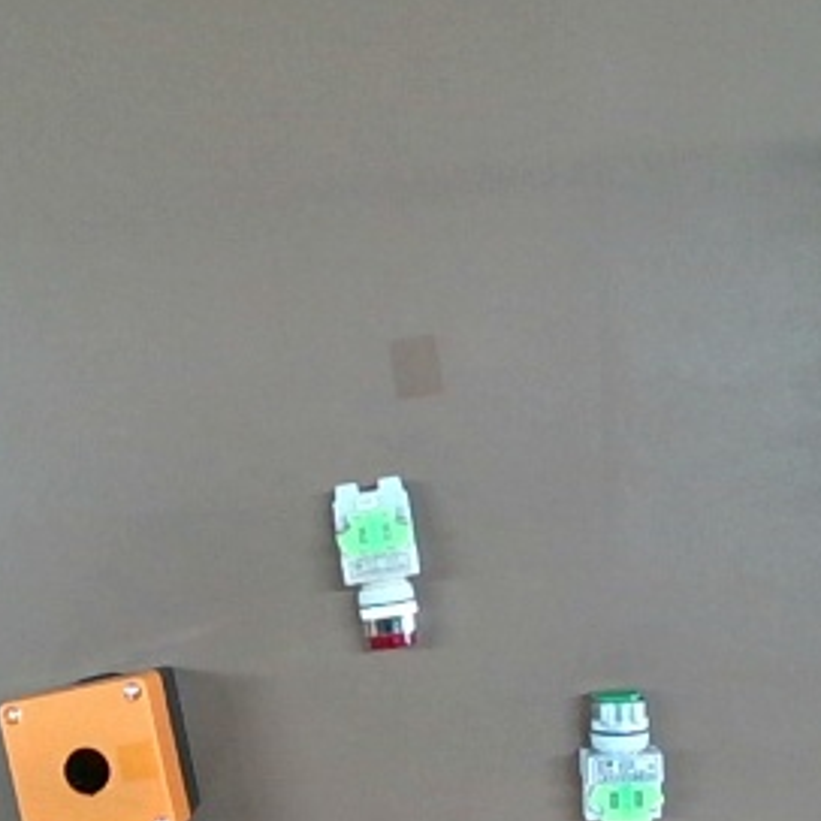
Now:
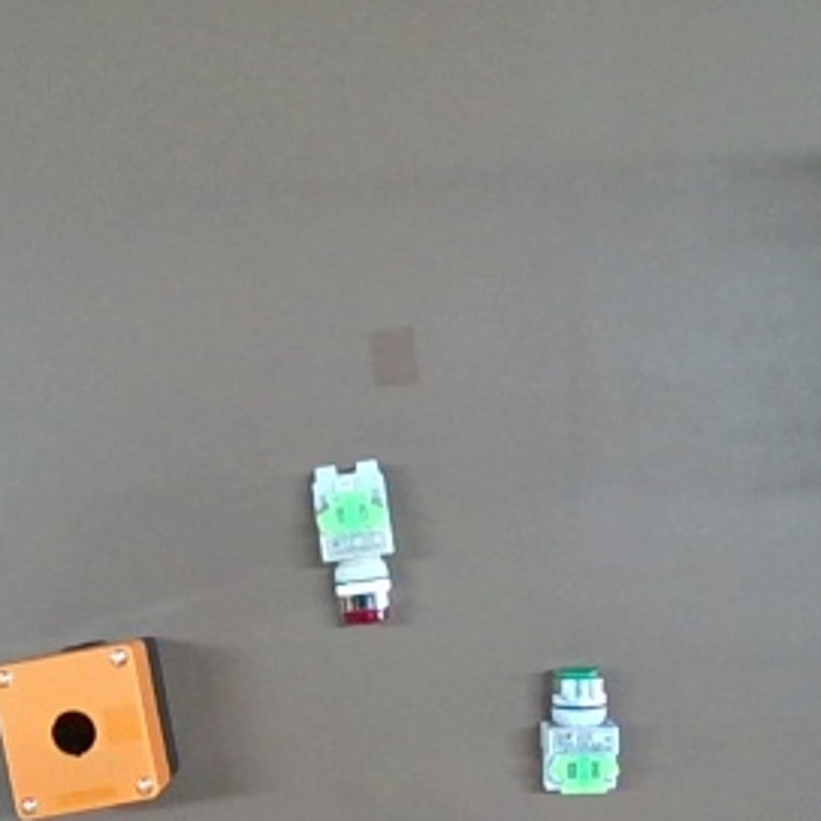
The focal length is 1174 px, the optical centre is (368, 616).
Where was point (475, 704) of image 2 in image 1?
[509, 731]
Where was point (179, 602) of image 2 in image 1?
[197, 629]
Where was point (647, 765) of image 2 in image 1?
[693, 792]
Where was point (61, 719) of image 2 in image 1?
[74, 757]
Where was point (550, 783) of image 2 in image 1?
[591, 813]
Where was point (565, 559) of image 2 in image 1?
[602, 576]
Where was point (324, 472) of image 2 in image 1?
[345, 490]
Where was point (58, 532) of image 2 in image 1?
[70, 559]
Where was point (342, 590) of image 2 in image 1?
[366, 613]
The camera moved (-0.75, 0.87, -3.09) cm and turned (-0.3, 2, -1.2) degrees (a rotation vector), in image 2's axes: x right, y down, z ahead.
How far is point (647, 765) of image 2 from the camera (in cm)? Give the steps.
Same point in image 1: (693, 792)
Lens distortion: small
With the camera's turn undone = (693, 792) rotated by (0.3, -2, 1.2) degrees = (645, 790)
Shift in y = 790 - 765 = 25 px
Pixels from centre = 790 - 616 = 174 px
Depth = (focal length · move down - pixels from centre · move ahead) / shift = (1174 · 0.87 - 174 · (-3.09)) / 25 = (1021.38 - (-537.66)) / 25 = 1559.04 / 25 = 62.4 cm
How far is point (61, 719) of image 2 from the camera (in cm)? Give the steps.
Same point in image 1: (74, 757)
Lens distortion: small
With the camera's turn undone = (74, 757) rotated by (0.3, -2, 1.2) degrees = (27, 745)
Shift in x = 27 - 61 = -34 px
Pixels from centre = 27 - 368 = -341 px
Depth = (focal length · move right - pixels from centre · move ahead) / shift = (1174 · (-0.75) - (-341) · (-3.09)) / (-34) = (-880.5 - 1053.69) / (-34) = -1934.19 / (-34) = 56.9 cm
